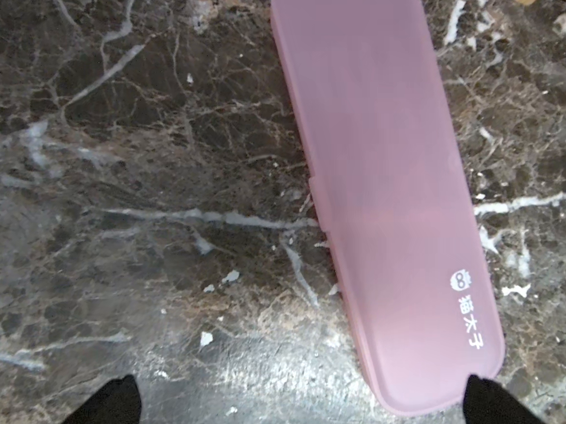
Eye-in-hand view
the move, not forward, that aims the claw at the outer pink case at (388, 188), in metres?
right: 0.040 metres and up: 0.024 metres

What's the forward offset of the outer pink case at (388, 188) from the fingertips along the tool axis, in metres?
0.087 metres

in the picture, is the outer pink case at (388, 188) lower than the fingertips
no

